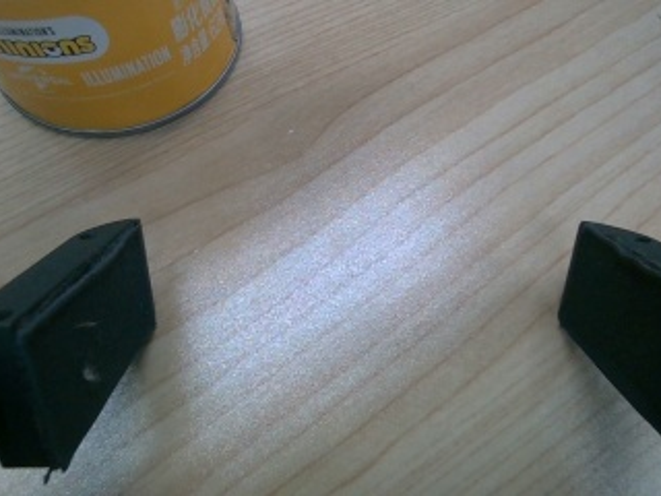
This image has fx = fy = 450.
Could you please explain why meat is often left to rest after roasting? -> Resting helps the meat keep more of its juices when it is sliced.
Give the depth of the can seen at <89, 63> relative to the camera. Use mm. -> 96 mm.
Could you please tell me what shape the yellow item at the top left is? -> It appears to be cylindrical, with a rounded bottom edge.
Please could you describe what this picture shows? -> It shows a yellow Minions-branded can partly in view at the top left of a light-coloured surface, with two dark gripper fingers at the left and right edges.
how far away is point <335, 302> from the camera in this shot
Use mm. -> 100 mm.
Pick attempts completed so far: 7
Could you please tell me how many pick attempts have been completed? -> 7 pick attempts
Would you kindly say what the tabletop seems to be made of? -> It seems to be made of wood, or something with a wood-grain finish.
